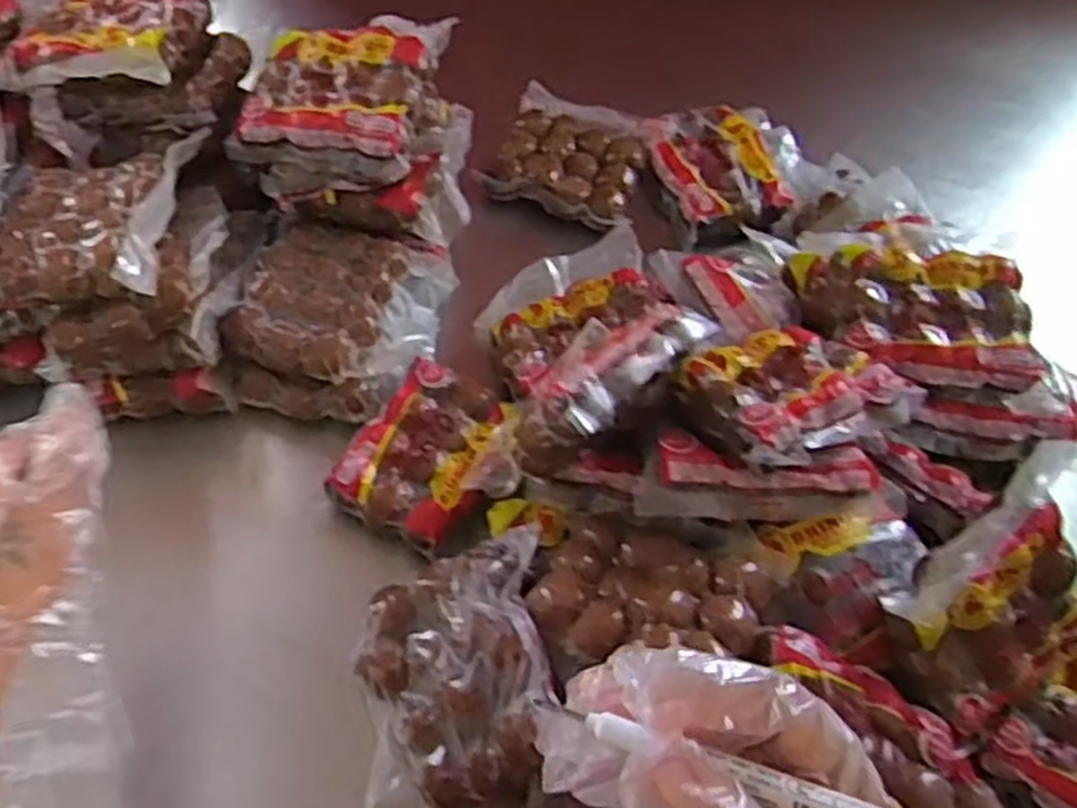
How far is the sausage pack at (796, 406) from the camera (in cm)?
53.4
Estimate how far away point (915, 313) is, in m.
0.57
